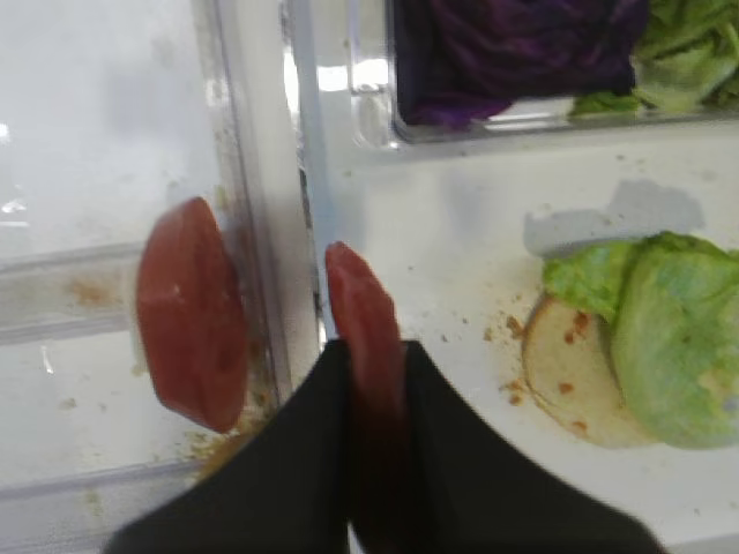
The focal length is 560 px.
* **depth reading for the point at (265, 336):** 244 millimeters
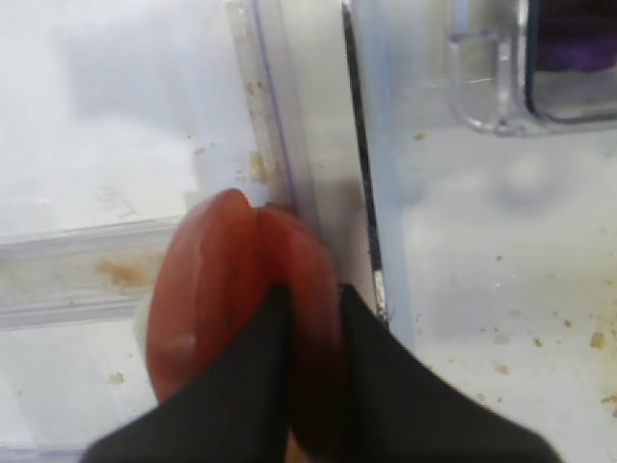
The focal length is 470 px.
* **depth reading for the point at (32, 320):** 191 millimeters
